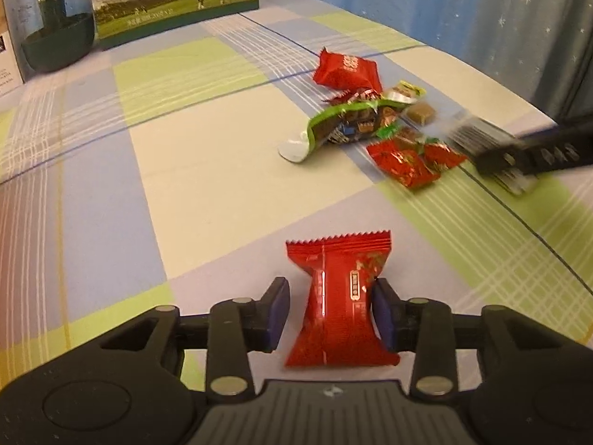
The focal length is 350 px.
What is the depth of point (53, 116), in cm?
28.7
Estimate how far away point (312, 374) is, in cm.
14.3
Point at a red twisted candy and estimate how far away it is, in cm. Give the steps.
Location: (341, 302)
Edges: (334, 235), (342, 367)
Apparent span = √((342 - 334)² + (367 - 235)²) = 132 px
Real span ≈ 5.8 cm
Depth = focal length · real span / apparent span = 350 · 5.8 / 132 = 15.4 cm
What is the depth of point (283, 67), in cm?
36.1
